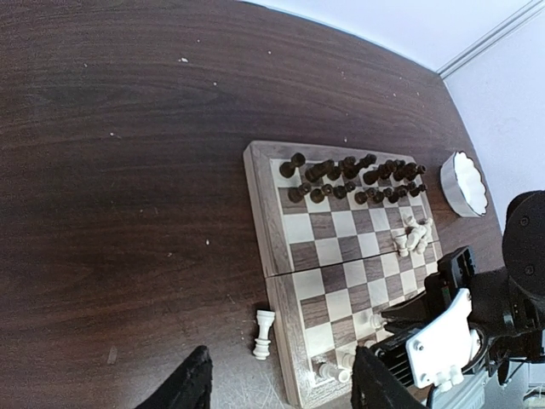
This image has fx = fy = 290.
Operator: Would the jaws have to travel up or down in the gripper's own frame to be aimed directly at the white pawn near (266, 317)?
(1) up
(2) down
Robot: 2
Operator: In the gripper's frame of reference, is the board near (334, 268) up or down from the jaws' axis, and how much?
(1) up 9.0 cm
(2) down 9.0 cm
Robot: 2
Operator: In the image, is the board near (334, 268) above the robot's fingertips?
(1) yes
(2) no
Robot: 1
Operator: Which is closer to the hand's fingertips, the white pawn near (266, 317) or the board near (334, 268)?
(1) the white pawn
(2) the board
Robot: 1
